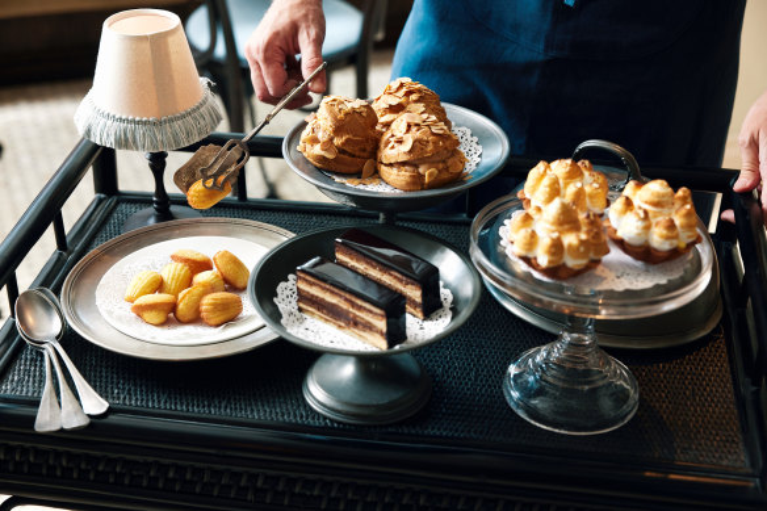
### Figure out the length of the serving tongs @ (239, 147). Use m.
approximately 0.22 metres

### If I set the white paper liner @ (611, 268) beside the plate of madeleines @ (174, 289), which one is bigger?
the plate of madeleines

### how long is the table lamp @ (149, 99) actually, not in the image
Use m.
approximately 0.25 metres

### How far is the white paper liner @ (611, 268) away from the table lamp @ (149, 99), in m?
approximately 0.60 metres

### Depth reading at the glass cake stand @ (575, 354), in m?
approximately 1.47 metres

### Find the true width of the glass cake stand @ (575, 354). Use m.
approximately 0.25 metres

